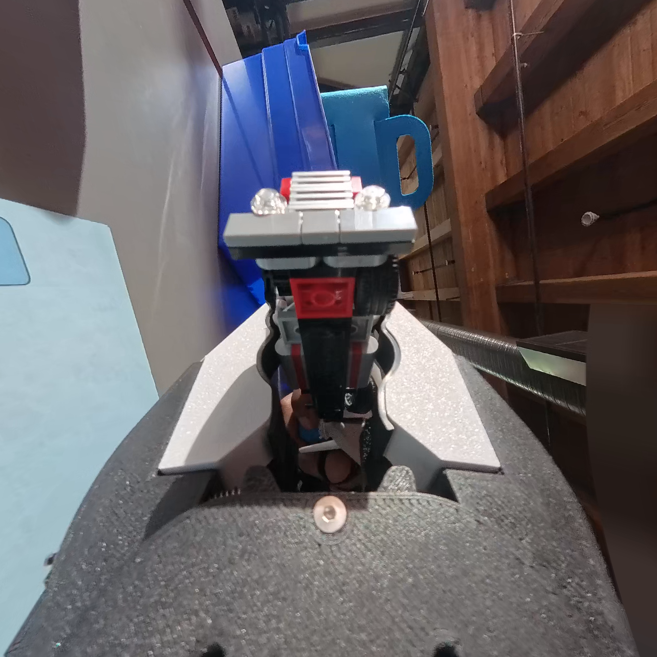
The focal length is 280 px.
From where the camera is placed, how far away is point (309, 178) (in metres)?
0.082

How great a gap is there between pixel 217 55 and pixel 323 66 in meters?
5.849

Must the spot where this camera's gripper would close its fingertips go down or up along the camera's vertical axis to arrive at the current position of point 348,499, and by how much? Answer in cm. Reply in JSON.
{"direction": "down", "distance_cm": 4.9}

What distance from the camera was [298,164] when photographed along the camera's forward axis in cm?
22.6

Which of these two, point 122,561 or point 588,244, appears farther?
point 588,244

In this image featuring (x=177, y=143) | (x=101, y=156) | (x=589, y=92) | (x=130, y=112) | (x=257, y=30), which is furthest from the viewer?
(x=257, y=30)

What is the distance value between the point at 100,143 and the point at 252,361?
10.7 centimetres

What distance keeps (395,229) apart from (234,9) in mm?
4220

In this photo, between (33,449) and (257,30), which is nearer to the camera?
(33,449)

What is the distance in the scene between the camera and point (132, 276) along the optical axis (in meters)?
0.114

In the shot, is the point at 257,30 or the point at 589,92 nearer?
the point at 589,92

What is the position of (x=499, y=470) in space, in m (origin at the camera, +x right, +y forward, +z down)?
(0.038, 0.061, 0.032)

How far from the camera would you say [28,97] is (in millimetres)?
82

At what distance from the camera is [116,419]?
0.306ft

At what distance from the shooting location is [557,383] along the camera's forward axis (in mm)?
2112

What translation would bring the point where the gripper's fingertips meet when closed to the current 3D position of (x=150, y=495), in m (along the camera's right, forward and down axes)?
(-0.037, -0.096, 0.051)

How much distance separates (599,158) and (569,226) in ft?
2.085

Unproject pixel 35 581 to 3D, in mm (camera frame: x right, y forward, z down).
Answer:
(-67, 63, 58)

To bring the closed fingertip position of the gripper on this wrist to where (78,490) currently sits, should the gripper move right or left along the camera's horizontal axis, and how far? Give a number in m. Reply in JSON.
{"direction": "left", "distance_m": 0.069}

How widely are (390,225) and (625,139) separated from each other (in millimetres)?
3257

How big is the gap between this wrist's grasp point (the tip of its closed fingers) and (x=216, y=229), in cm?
12.7

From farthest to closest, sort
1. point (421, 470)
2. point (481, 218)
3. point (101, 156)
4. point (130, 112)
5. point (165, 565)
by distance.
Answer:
point (481, 218), point (130, 112), point (101, 156), point (421, 470), point (165, 565)

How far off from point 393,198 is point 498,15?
4825mm

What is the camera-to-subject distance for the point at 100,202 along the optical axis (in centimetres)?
10.3

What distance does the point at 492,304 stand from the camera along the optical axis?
12.541 feet

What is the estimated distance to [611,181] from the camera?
2347 millimetres

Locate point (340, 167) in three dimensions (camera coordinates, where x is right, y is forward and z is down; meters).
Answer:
(0.025, 0.553, -0.324)
